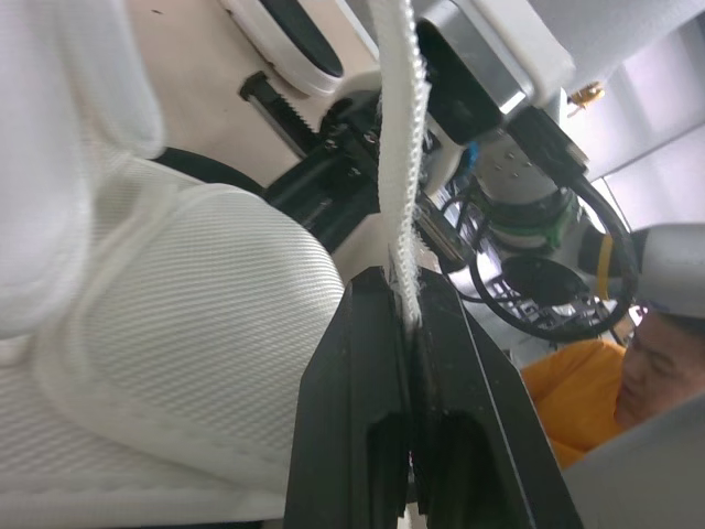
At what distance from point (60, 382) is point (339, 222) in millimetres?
114

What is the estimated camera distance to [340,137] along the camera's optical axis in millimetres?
164

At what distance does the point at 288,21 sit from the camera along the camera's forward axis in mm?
335

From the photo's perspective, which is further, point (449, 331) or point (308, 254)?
point (308, 254)

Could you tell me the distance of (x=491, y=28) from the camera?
125 millimetres

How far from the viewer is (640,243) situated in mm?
299

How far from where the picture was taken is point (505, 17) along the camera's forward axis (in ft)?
0.409

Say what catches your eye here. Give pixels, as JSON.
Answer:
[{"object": "thin white strap", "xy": [399, 131]}]

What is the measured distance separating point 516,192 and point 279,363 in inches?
8.61

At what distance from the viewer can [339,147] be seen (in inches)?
6.55

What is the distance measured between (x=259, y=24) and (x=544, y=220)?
0.249m

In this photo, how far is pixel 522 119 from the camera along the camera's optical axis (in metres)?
0.139

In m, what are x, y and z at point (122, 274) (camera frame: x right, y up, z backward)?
(-0.045, -0.003, -0.084)

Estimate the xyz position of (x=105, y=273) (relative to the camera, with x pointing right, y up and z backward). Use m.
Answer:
(-0.048, -0.002, -0.082)

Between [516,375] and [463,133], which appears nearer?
[516,375]

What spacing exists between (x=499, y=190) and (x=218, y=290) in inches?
8.59

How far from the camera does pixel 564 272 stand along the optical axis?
0.288 metres

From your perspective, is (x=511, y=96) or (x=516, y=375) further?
(x=511, y=96)
